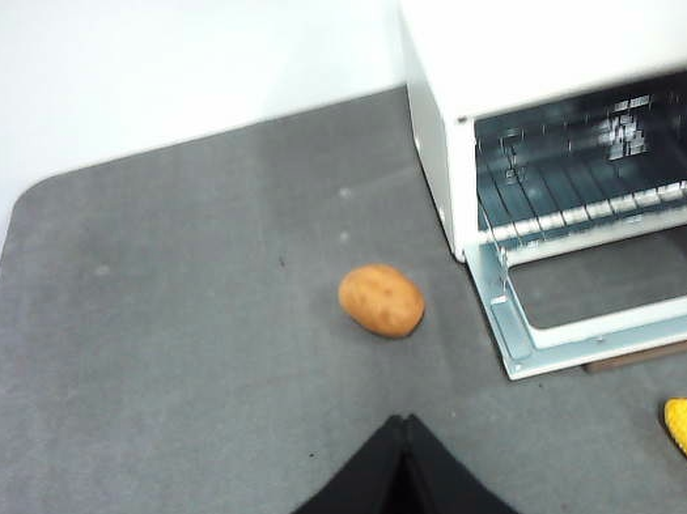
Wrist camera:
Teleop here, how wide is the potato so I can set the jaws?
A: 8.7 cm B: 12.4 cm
A

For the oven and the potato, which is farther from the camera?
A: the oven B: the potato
A

